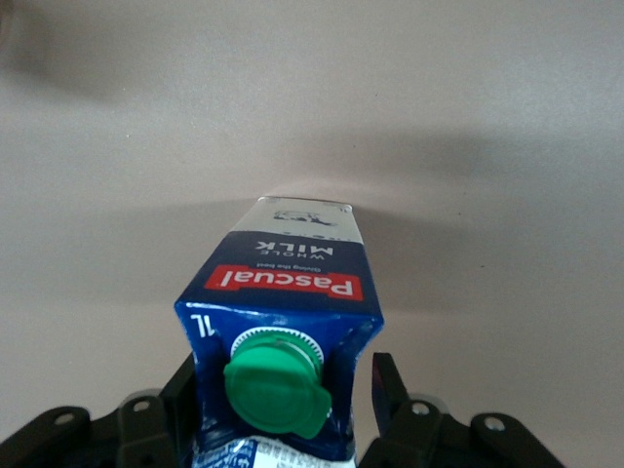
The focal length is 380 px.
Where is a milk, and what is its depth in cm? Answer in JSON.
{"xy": [289, 312], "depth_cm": 12.2}
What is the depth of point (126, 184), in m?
0.31
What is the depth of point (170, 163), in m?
0.30
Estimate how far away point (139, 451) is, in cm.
8.5
